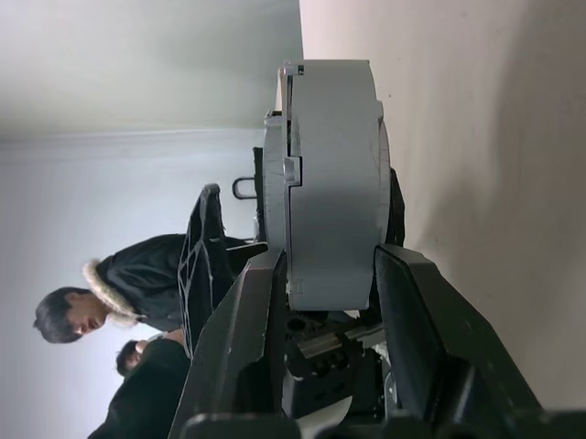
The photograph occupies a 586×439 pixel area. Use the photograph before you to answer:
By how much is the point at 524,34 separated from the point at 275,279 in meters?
0.134

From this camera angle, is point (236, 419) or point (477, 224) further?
point (477, 224)

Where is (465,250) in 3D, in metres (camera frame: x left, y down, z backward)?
(-0.090, 0.016, -0.182)

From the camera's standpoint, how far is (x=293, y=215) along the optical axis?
0.095 meters

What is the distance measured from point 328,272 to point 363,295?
0.014 meters

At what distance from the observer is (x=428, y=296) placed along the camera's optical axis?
0.071 metres

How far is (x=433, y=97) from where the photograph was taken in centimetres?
19.9

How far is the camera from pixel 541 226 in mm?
132

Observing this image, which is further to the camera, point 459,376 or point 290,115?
point 290,115

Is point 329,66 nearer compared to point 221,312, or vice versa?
point 221,312

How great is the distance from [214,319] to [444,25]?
0.191 m

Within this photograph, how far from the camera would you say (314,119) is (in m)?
0.095

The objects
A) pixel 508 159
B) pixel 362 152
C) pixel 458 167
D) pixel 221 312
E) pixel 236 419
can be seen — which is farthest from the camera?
pixel 458 167

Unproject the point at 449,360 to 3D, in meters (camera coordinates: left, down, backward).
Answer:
(-0.027, 0.024, -0.061)

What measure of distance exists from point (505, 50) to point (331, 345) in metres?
0.136

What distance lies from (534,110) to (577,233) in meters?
0.047

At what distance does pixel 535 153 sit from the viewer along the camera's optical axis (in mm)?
131

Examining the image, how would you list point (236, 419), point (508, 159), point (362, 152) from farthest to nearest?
point (508, 159) → point (362, 152) → point (236, 419)

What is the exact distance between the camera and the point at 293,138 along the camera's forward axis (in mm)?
93

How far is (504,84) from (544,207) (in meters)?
0.053

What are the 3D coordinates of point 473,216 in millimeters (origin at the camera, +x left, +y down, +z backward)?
(-89, -1, -173)

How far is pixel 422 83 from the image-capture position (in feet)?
0.693

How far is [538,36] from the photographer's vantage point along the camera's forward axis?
12.7 centimetres
